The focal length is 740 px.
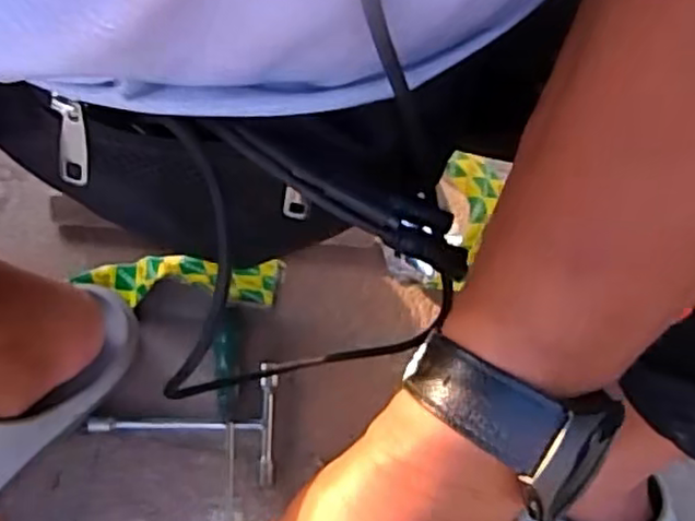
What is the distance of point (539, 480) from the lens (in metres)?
0.22

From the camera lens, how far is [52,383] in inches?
19.78

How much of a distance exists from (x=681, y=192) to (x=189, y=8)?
0.499 ft

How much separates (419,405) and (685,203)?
0.10 m

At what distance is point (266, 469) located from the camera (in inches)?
21.54

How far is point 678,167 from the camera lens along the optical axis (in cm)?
21.7

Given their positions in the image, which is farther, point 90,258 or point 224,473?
point 90,258

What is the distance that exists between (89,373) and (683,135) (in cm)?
44.2

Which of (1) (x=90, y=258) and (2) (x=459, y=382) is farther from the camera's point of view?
(1) (x=90, y=258)

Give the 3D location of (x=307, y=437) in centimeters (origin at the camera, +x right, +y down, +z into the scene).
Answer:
(-3.2, 14.0, 57.6)

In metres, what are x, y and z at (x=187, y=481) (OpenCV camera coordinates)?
(-0.120, 0.166, 0.540)

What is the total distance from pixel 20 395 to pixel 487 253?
0.36 metres

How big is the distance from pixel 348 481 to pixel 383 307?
0.39 meters

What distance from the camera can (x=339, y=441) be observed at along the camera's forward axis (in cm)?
57.0

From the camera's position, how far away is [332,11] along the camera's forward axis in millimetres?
230

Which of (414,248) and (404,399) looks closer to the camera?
(404,399)

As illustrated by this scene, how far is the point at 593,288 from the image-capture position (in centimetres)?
22.1

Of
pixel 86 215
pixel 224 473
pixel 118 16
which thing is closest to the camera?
pixel 118 16

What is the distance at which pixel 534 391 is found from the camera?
8.90 inches

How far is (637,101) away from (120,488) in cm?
45.7

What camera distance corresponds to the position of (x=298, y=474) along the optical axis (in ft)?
1.84

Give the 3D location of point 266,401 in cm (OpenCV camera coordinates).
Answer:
(-6.4, 11.1, 57.2)

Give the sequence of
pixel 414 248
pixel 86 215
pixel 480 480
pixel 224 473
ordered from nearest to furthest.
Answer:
pixel 480 480, pixel 414 248, pixel 224 473, pixel 86 215
